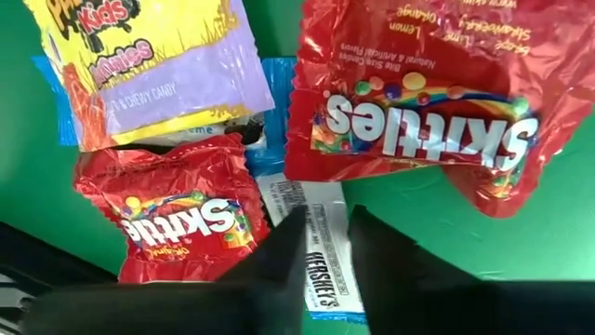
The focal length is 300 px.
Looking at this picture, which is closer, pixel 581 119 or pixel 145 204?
pixel 581 119

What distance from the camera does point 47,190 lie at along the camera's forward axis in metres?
0.138

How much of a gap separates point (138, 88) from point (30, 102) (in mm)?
61

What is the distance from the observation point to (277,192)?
0.107 metres

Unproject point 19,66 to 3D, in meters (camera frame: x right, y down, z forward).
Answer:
(-0.104, -0.037, 0.111)

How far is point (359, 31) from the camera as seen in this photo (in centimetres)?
7.7

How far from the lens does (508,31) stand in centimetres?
7.0

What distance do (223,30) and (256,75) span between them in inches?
0.59

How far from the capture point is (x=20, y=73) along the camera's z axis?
0.112 metres

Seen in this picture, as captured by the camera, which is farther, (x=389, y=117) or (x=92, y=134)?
(x=92, y=134)

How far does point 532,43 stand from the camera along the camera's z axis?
7.0 centimetres

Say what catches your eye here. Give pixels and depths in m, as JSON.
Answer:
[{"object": "pale blue-white packet", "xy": [320, 223], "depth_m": 0.110}]

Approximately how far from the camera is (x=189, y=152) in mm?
104

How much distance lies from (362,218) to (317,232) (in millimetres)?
26

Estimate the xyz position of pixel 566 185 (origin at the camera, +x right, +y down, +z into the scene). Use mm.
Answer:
(85, 6, 96)

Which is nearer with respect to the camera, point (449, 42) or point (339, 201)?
point (449, 42)

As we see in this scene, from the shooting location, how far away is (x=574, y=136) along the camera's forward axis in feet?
0.291

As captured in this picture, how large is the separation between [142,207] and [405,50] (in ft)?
0.346
